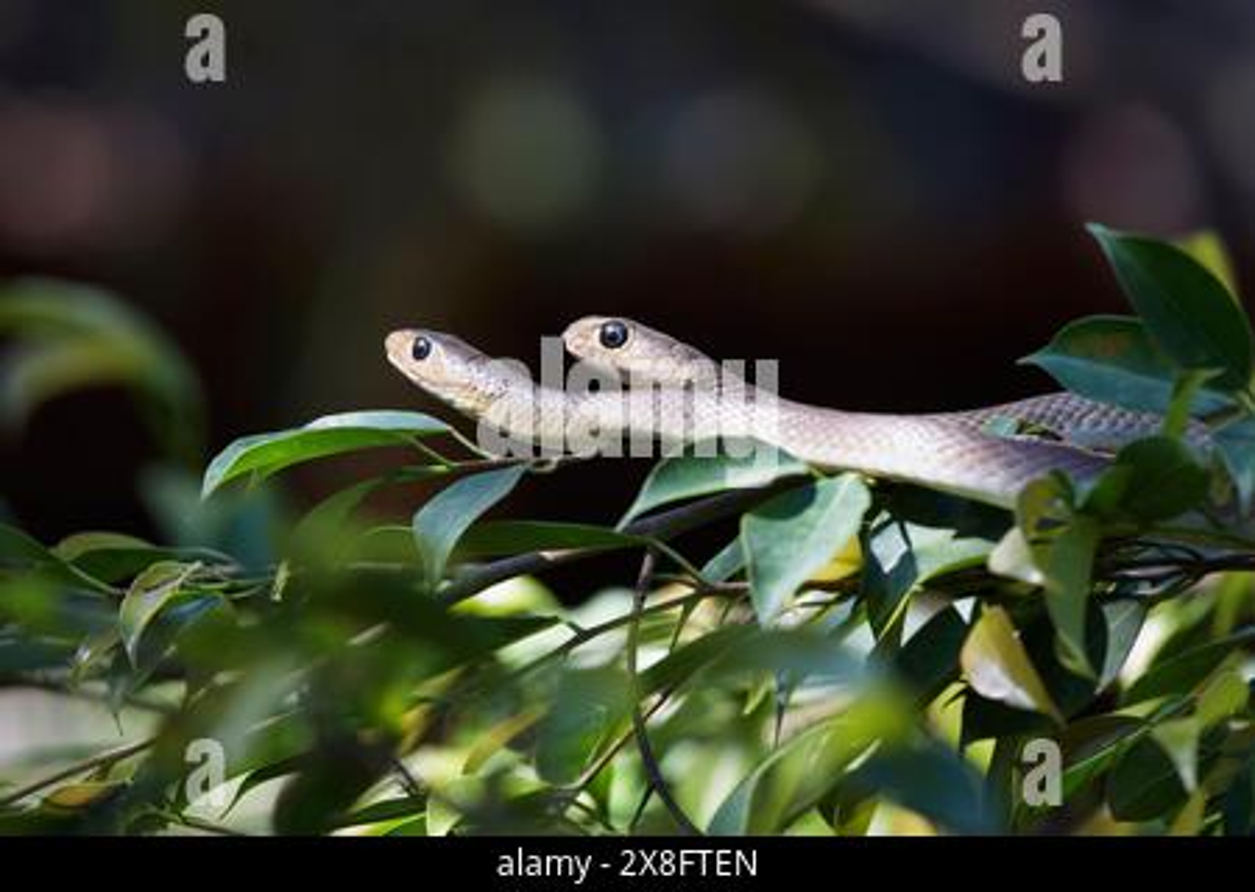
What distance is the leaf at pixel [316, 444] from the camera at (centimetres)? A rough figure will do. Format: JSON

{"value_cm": 75}

